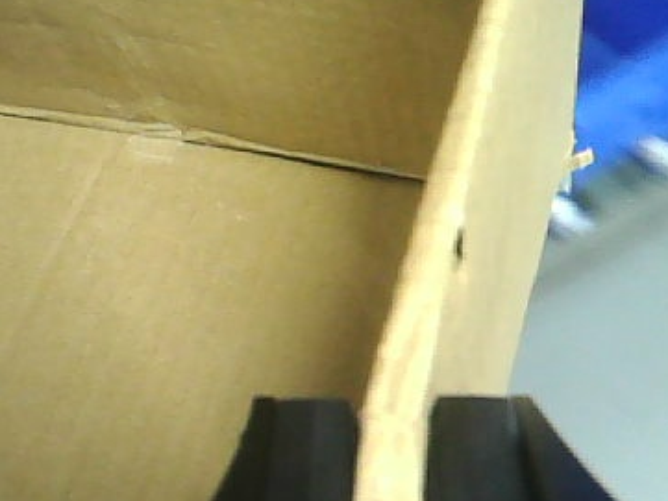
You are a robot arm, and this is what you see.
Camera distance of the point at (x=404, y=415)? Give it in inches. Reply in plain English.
The camera sees the point at (x=404, y=415) at a depth of 3.8 inches.
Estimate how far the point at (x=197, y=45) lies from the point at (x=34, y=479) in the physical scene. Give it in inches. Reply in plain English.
As the crow flies, the point at (x=34, y=479) to the point at (x=197, y=45) is 6.1 inches.
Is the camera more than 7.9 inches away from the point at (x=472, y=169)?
No.
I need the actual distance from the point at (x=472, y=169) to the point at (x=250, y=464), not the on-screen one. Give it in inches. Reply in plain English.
The direct distance between the point at (x=472, y=169) and the point at (x=250, y=464) works out to 1.7 inches.
